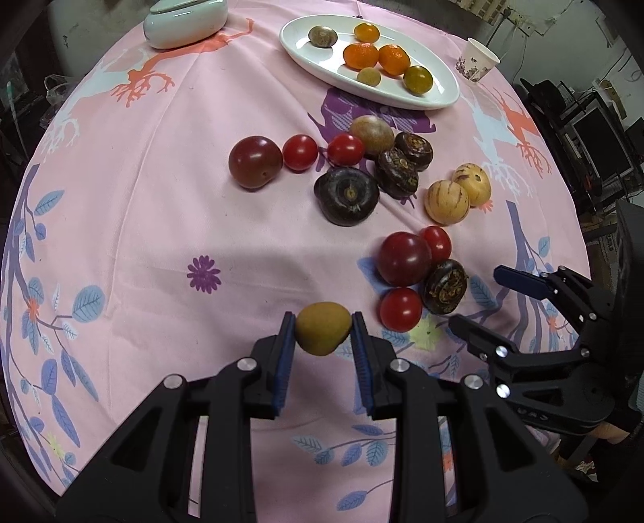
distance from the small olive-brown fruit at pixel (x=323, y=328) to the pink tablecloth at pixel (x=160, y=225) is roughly 15 centimeters
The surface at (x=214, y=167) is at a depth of 18 centimeters.
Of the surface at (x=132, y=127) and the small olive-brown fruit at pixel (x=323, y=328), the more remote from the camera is the surface at (x=132, y=127).
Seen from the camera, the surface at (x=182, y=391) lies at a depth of 6 centimeters.
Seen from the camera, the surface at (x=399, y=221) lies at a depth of 20 centimeters.
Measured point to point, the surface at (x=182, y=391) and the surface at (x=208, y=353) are 9 centimeters apart.
